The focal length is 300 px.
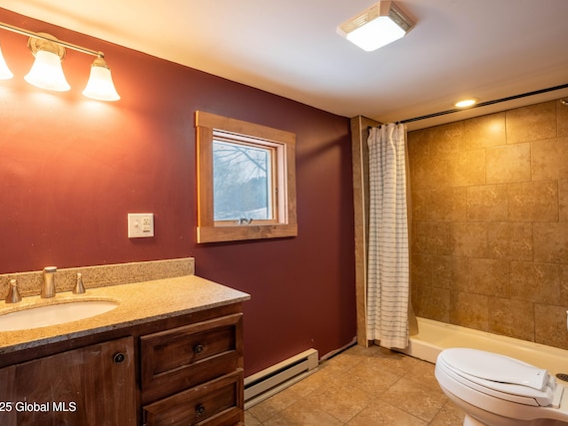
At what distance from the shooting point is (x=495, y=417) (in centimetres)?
126

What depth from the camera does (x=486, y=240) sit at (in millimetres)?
2568

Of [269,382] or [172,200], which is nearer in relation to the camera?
[172,200]

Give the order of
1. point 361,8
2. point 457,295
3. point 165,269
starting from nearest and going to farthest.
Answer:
point 361,8, point 165,269, point 457,295

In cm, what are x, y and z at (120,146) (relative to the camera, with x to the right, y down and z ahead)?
(-79, -32, 150)

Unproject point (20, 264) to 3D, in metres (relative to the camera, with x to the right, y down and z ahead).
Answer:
(-1.06, 0.21, 1.27)

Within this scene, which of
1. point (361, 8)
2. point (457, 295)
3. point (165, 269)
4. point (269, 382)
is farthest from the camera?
point (457, 295)

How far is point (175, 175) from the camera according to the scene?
1.66m

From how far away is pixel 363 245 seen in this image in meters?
2.60

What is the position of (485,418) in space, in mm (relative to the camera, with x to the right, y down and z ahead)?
(883, 900, 1297)

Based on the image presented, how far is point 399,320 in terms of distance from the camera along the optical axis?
7.81ft

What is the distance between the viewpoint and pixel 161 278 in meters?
1.57

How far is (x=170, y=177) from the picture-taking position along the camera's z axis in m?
1.64

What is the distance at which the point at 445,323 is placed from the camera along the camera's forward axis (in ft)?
9.19

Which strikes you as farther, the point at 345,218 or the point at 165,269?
the point at 345,218

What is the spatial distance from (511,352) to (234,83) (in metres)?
2.86

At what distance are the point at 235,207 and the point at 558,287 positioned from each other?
247 cm

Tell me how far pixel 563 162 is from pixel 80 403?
310 cm

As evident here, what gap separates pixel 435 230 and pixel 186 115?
2435 mm

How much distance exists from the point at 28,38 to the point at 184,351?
1414 millimetres

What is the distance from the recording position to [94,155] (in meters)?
1.43

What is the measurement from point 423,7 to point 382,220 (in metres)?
1.58
